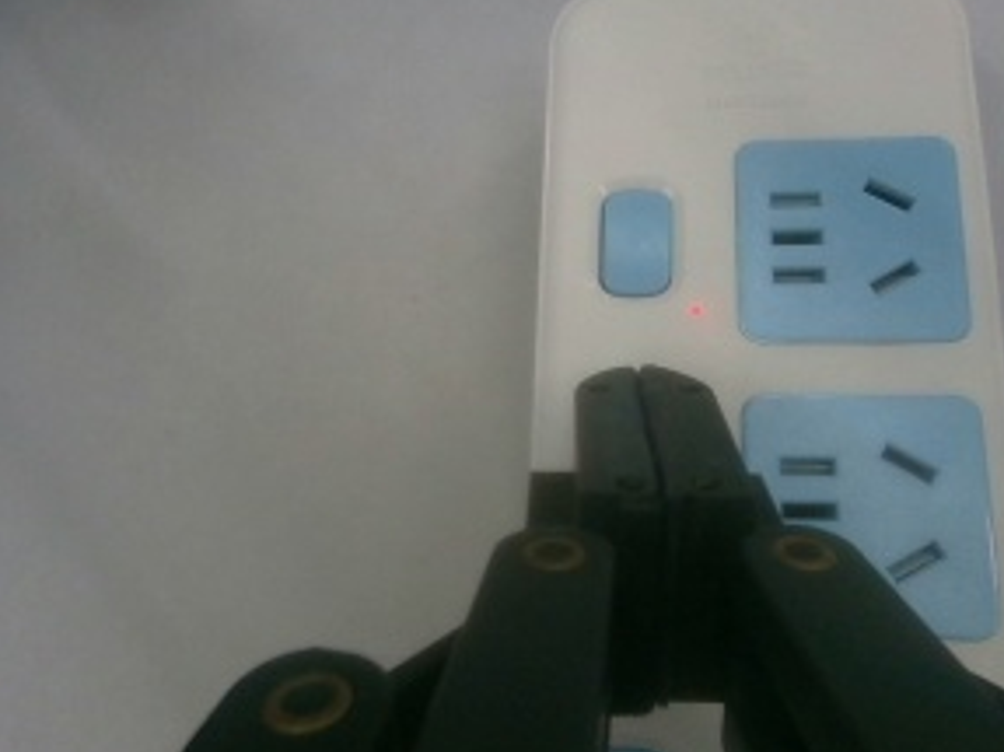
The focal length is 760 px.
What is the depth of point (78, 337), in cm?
15.9
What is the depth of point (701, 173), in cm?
12.1
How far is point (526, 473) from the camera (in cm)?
14.3
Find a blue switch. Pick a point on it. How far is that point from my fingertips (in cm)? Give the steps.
Where the fingertips would meet: at (628, 435), depth ≈ 11.2 cm
Blue switch: at (634, 211), depth ≈ 12.1 cm
Ahead = object depth − fingertip depth = 12.1 − 11.2 = 0.9 cm
Right of the fingertips ≈ 0.2 cm
Down from the fingertips ≈ -3.5 cm
Total distance = √(ahead² + right² + down²) = √(0.9² + 0.2² + (-3.5)²) = 3.6 cm
